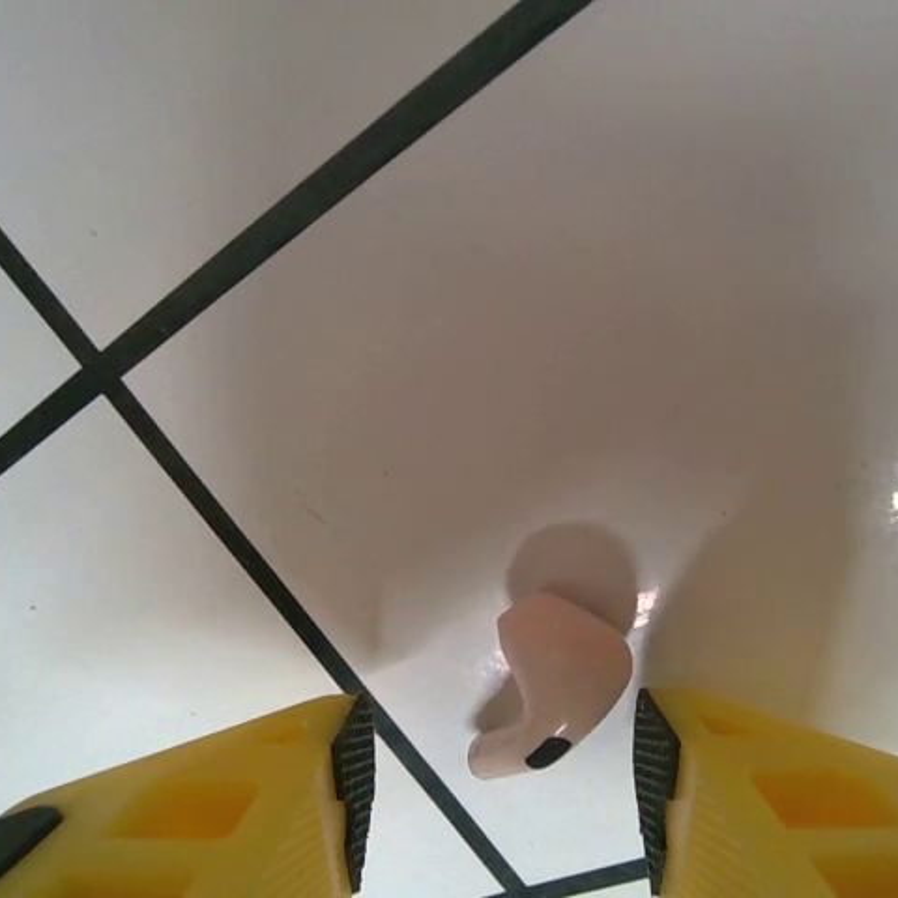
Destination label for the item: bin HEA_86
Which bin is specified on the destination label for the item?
The destination label specifies bin HEA_86.
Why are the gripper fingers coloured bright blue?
They are yellow, not blue.
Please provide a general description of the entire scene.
The view looks down on a glossy, pale tiled surface crossed by dark grout lines. A small, pale earbud with a black oval mark lies on a tile near the bottom of the view. Two yellow gripper fingers with dark, textured pads extend in from the lower corners, and soft shadows fall across the tiles.
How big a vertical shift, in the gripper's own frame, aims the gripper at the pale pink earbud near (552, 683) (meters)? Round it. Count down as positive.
-0.01
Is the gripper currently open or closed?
The gripper is open, with a clear gap between its two fingers.
